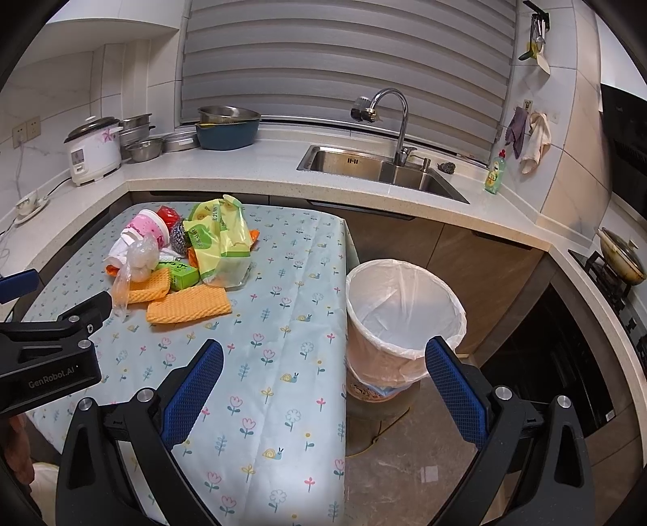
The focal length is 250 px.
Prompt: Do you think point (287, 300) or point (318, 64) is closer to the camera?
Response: point (287, 300)

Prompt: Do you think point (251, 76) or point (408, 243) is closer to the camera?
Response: point (408, 243)

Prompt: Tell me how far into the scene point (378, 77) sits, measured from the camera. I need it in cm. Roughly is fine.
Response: 86 centimetres

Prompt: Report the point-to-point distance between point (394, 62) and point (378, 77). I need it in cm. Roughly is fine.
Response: 11 centimetres

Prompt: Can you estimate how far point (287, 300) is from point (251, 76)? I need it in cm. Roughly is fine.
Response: 110 centimetres

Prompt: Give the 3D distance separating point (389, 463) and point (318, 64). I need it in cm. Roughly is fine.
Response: 170 centimetres

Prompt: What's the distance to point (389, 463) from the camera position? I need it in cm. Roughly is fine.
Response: 75 centimetres

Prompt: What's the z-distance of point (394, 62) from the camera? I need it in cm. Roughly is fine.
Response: 80 centimetres

